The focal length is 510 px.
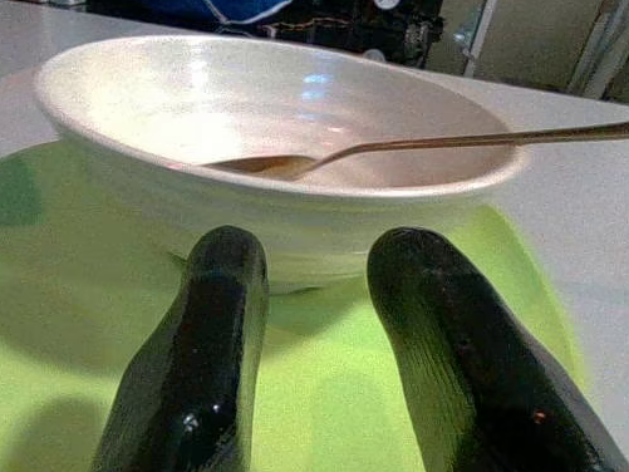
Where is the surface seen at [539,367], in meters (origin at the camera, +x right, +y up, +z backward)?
(0.028, -0.017, -0.066)

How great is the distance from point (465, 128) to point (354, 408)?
0.365ft

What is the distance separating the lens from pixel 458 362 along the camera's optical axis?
6.7 centimetres

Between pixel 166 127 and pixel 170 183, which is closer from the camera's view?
pixel 170 183

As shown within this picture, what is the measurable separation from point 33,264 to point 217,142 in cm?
9.0

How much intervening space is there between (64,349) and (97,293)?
24 millimetres

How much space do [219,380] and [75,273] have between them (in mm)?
115

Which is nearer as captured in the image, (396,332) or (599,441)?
(599,441)

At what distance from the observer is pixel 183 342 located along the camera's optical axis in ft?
0.213

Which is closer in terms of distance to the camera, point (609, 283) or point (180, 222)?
point (180, 222)

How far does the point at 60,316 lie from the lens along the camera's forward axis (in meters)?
0.140

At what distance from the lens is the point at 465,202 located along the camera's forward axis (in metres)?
0.123

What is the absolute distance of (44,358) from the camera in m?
0.128

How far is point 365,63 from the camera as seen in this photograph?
0.721 ft

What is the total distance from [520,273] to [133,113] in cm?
16.1

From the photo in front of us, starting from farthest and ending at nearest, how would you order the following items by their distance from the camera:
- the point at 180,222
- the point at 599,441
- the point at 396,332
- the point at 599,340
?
the point at 599,340 > the point at 180,222 > the point at 396,332 > the point at 599,441

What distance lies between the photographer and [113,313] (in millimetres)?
148

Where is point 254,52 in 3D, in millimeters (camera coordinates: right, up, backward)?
(-26, 80, -216)

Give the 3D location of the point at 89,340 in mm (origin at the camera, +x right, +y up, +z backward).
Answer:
(-62, -29, -136)

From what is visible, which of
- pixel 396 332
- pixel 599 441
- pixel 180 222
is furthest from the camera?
pixel 180 222

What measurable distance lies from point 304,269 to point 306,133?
104mm

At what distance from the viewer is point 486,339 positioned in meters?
0.069

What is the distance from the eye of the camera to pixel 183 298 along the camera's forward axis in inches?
2.91
